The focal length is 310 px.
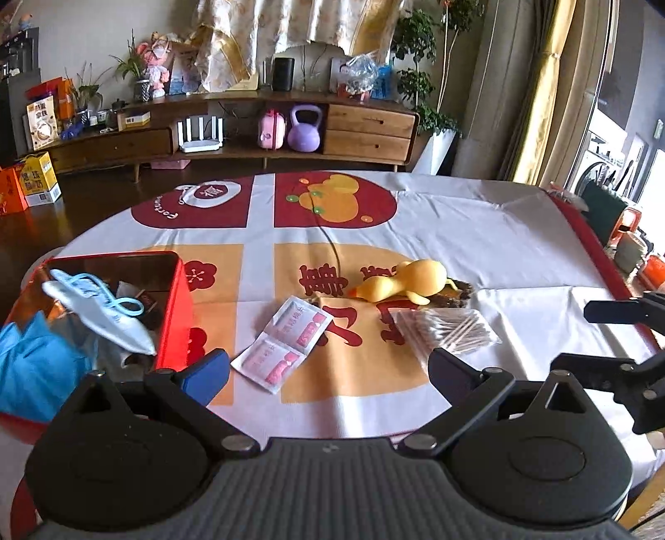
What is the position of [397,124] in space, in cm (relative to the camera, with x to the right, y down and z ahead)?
(37.8, -85.3, 156.6)

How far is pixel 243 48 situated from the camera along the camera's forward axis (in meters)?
1.324

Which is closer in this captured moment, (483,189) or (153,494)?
(153,494)

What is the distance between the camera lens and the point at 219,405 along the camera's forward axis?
0.740 ft

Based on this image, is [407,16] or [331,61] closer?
[407,16]

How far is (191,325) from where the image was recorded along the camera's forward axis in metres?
0.283

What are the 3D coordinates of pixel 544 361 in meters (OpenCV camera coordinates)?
(0.251, 0.099, 0.292)

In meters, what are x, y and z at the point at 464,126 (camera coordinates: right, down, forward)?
(0.864, -0.964, 1.700)

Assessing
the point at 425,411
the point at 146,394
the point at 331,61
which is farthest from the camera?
the point at 331,61

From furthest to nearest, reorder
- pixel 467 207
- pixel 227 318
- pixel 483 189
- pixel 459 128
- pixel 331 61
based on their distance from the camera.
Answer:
pixel 459 128
pixel 331 61
pixel 483 189
pixel 467 207
pixel 227 318

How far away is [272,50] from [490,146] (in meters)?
1.397

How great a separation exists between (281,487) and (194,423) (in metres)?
0.029

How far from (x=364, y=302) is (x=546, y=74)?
1860 millimetres

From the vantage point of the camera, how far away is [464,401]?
0.255 ft

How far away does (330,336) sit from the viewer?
11.43 inches

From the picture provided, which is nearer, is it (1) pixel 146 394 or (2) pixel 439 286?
(1) pixel 146 394

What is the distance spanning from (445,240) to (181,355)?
0.400m

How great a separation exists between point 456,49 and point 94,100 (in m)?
2.326

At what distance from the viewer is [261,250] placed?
388 millimetres

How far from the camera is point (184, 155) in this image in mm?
1519

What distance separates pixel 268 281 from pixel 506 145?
190.3 cm

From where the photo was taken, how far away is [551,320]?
0.346 meters

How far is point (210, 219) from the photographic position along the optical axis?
430mm
